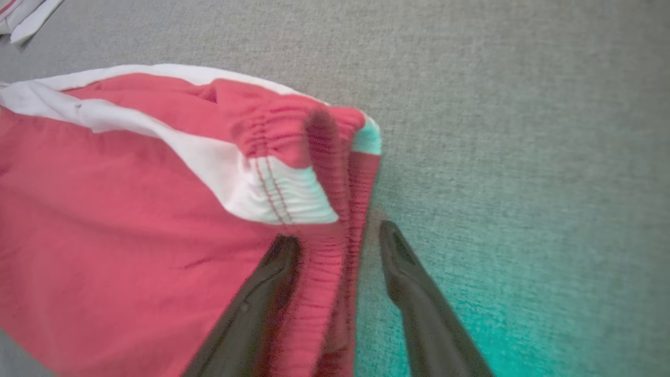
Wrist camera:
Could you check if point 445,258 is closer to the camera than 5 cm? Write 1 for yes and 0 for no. 0
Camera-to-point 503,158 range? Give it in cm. Point 503,158 sits about 9.1 cm away.
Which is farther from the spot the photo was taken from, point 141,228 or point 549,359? Point 141,228 is deeper.
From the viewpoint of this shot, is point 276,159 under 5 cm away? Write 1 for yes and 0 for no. 0
